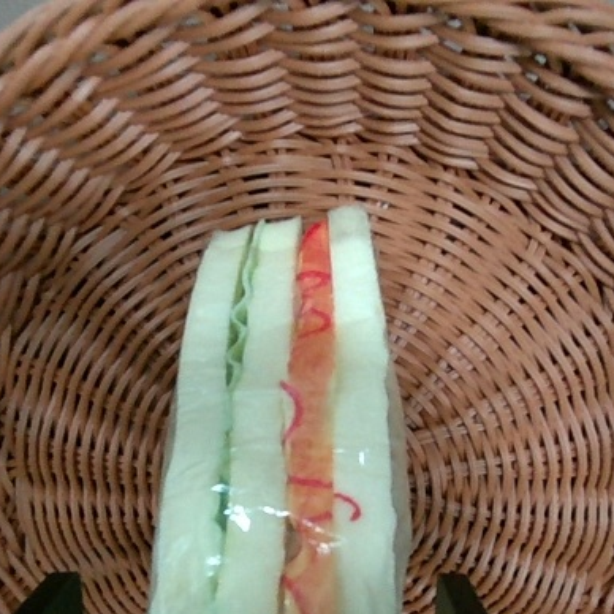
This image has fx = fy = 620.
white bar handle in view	0
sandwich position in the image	(x=274, y=523)
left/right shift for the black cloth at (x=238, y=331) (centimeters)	no black cloth visible
